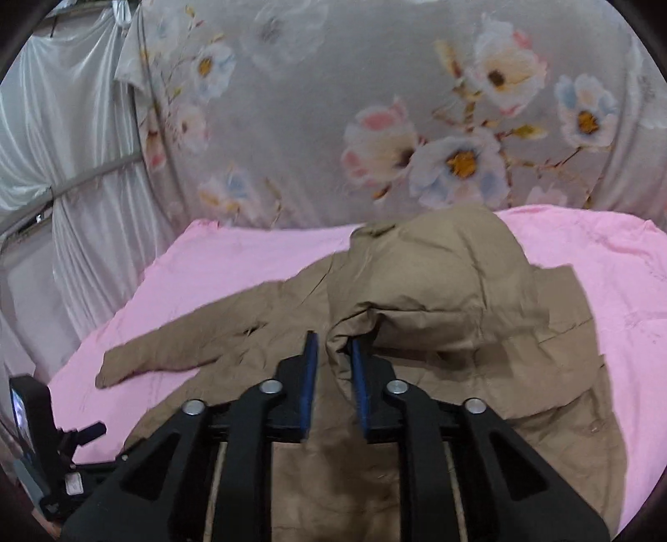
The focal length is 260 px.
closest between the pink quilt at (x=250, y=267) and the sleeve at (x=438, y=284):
sleeve
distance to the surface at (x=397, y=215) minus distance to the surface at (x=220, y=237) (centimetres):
-15.9
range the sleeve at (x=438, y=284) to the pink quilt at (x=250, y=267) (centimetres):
51.3
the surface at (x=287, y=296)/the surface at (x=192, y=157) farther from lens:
surface at (x=192, y=157)
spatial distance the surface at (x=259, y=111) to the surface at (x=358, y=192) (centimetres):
30.3
